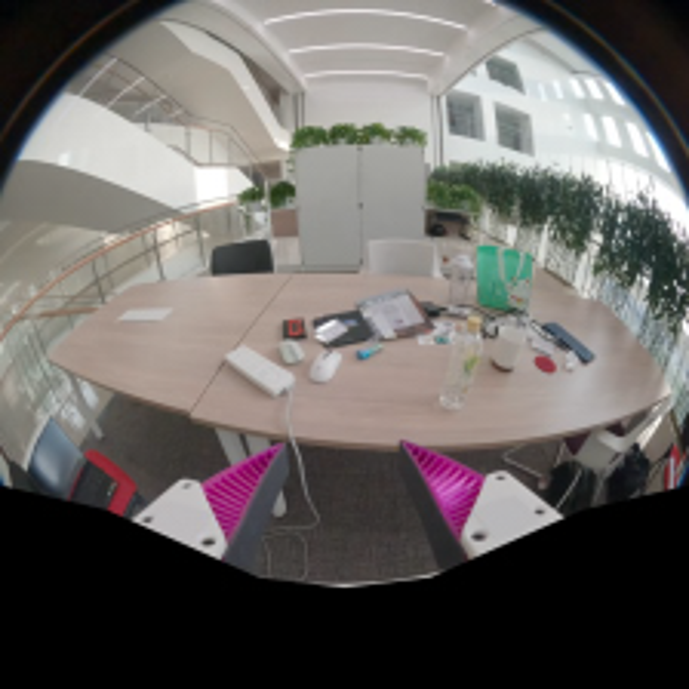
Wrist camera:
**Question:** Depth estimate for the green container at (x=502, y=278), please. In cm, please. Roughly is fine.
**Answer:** 94

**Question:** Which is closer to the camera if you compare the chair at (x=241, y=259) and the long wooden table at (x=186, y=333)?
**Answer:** long wooden table

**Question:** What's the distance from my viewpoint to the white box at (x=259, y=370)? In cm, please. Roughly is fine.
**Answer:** 67

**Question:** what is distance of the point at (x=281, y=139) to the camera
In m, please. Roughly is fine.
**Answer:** 6.05

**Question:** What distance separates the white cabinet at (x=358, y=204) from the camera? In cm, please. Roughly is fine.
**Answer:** 298

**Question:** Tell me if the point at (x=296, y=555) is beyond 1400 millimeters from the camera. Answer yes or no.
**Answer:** no

